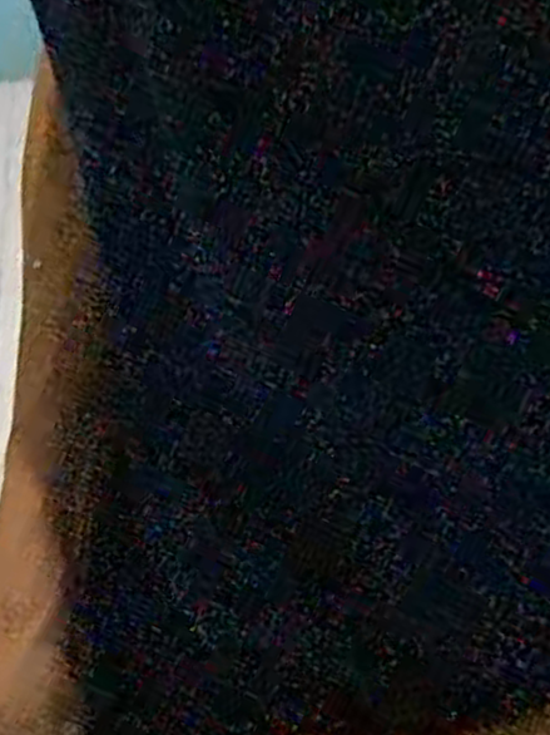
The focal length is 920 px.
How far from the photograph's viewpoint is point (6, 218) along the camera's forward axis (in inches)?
80.24

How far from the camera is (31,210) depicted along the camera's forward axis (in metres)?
0.352

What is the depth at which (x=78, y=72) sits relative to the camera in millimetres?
343

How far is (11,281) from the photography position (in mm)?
1924

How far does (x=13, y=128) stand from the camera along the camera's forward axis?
2157mm

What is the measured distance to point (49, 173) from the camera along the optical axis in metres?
0.350

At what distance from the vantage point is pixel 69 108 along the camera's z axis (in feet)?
1.136

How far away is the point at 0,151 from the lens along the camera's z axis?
2.122 meters
